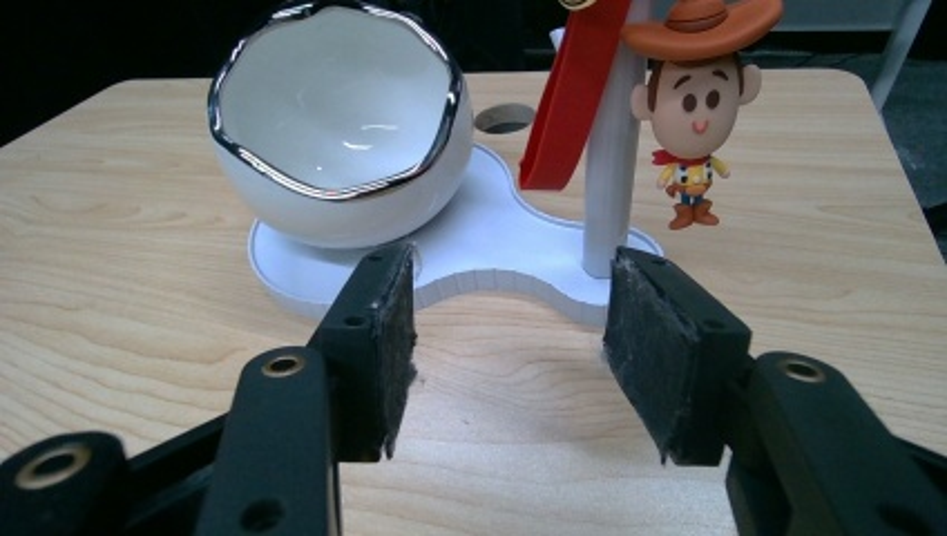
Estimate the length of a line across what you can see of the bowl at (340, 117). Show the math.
True size ≈ 12.5 cm
Edge pixels: (211, 125), (470, 125)
Apparent size = 470 - 211 = 259 px
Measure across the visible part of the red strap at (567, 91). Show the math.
True size ≈ 1.6 cm
Edge pixels: (547, 85), (596, 101)
Apparent size = sqrt((596 - 547)^2 + (101 - 85)^2) = 52 px
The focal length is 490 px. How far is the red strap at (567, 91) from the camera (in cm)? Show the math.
Distance from the camera = focal length * true size / apparent size = 490 * 1.6 / 52 = 15.1 cm
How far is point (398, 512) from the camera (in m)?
0.184
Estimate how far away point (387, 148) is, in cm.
29.6
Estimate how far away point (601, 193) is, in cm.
20.0
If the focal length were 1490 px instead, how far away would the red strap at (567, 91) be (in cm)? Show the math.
Distance from the camera = focal length * true size / apparent size = 1490 * 1.6 / 52 = 45.8 cm
